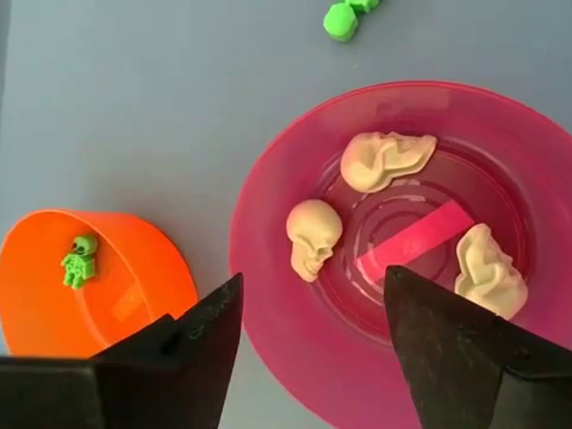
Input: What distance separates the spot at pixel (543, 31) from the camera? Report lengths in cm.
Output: 13.2 centimetres
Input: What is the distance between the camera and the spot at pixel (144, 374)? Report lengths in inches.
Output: 1.7 inches
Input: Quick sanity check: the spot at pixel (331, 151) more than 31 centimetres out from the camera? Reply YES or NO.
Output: NO
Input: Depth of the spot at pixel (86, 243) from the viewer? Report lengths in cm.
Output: 22.0 centimetres
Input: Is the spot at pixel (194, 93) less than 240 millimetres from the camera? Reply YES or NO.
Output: YES
